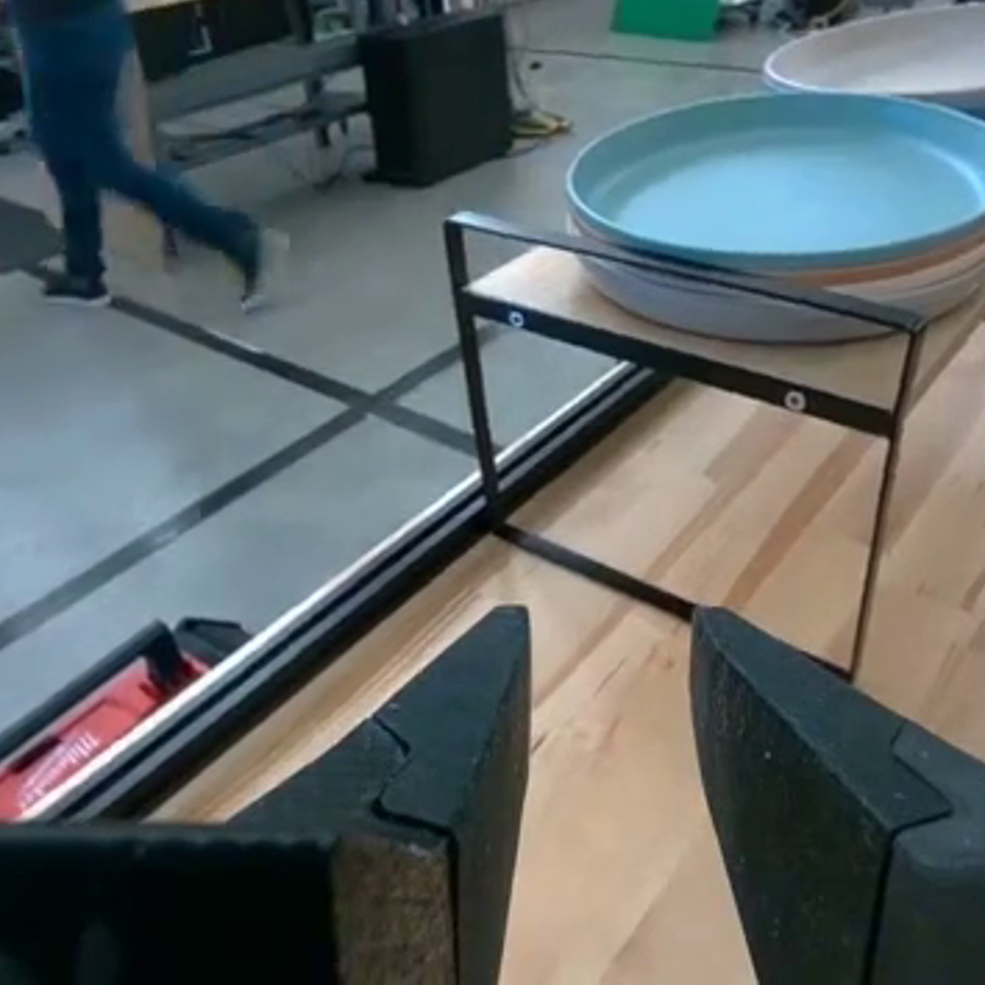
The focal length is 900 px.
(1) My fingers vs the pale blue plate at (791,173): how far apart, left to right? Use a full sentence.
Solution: I need to move sideways to line up with the pale blue plate at (791,173), and the move is 11 cm right.
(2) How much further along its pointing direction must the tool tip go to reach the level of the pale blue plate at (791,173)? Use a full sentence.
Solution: The approach-axis offset between the TCP and the pale blue plate at (791,173) is 35 cm.
